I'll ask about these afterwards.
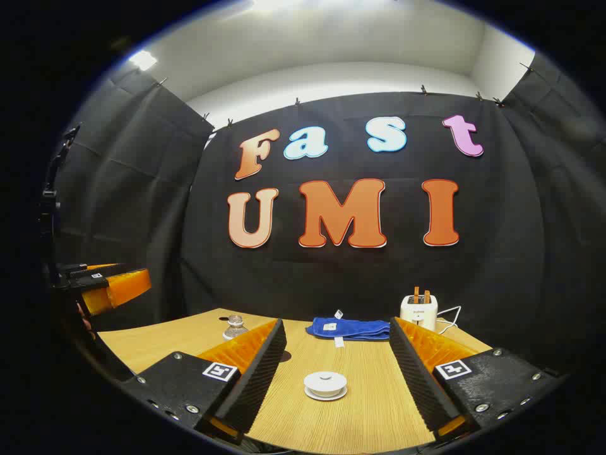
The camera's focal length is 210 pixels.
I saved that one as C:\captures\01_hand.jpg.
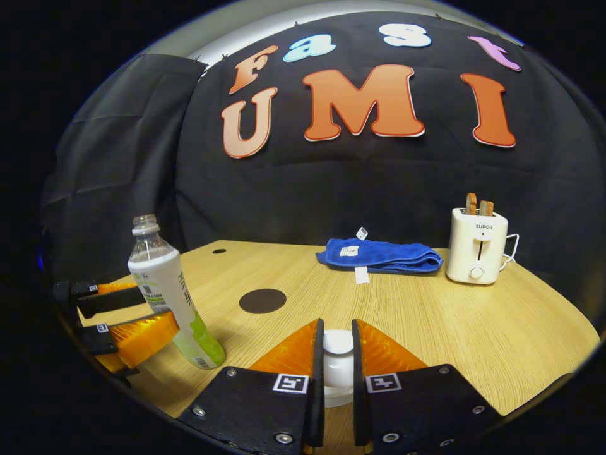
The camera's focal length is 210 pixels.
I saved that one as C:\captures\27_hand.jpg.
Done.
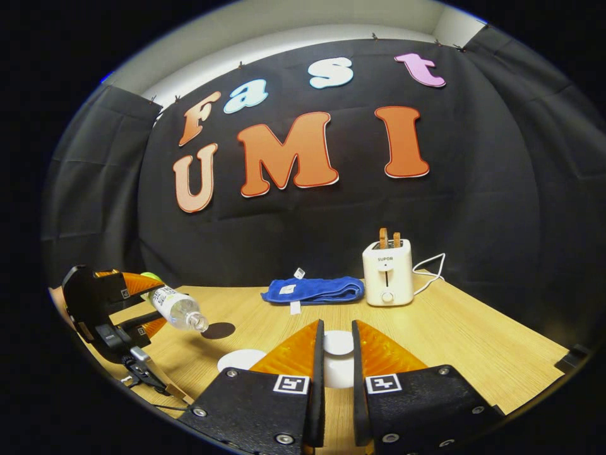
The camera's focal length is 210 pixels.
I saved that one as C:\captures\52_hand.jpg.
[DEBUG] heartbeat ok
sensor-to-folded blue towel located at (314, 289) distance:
550 mm.
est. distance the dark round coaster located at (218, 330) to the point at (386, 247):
486 mm.
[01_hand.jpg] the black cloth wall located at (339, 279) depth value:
754 mm.
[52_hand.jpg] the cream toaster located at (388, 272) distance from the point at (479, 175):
463 mm.
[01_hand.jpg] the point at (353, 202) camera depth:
777 mm.
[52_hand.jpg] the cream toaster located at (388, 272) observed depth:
394 mm.
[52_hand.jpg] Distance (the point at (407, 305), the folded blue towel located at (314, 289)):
263 mm.
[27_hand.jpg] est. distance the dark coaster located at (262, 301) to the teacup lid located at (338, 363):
266 mm.
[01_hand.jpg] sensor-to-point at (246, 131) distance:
1129 mm.
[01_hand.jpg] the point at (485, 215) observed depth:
531 mm.
